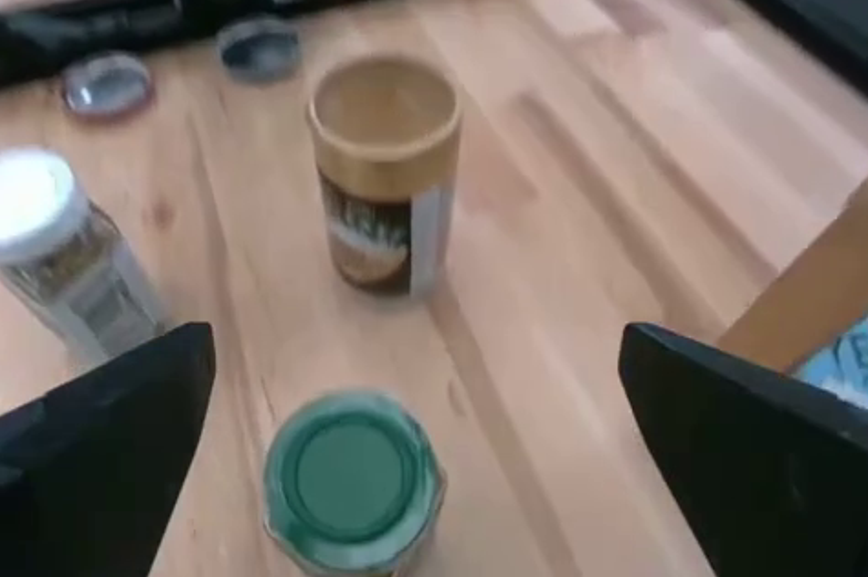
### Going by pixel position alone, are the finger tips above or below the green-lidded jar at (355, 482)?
above

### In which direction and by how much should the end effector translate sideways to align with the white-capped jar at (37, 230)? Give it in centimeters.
left by 12.4

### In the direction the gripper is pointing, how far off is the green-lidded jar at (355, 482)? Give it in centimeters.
2.3

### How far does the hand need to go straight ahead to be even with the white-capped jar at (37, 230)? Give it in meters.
0.099

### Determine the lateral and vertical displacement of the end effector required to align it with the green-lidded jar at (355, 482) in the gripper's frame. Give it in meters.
left by 0.013 / down by 0.050

